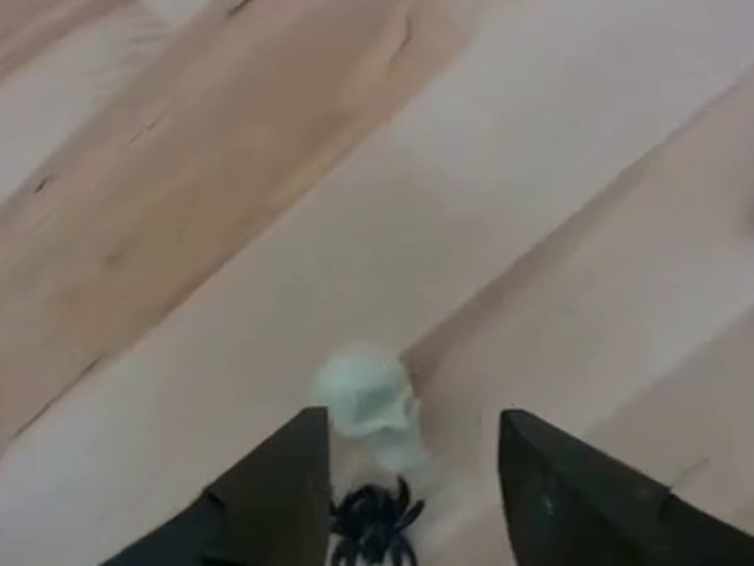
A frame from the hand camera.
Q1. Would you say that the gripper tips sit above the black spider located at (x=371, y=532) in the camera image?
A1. yes

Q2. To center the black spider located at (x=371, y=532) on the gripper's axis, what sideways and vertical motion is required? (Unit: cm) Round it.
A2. left: 1 cm / down: 5 cm

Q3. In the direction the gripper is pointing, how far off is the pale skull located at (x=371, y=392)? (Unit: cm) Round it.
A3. 4 cm

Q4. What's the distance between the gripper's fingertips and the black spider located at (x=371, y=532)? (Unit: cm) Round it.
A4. 7 cm

